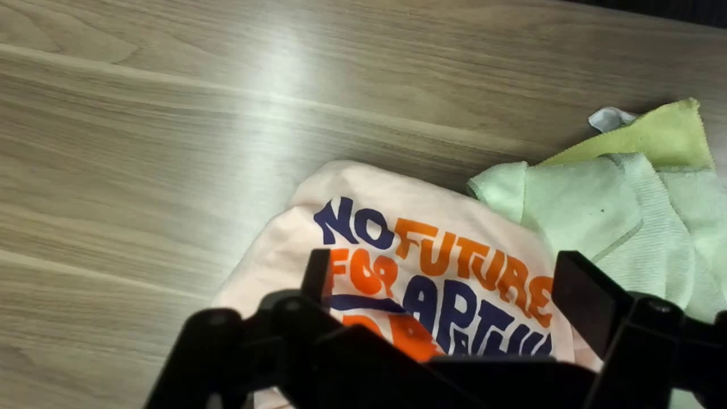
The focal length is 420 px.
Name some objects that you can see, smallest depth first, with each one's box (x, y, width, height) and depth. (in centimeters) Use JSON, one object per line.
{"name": "pink printed t-shirt", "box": [214, 161, 360, 201], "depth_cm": 27.7}
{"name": "light green cloth", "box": [468, 153, 259, 169], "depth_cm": 28.6}
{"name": "yellow cloth", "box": [542, 98, 173, 72], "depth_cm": 31.1}

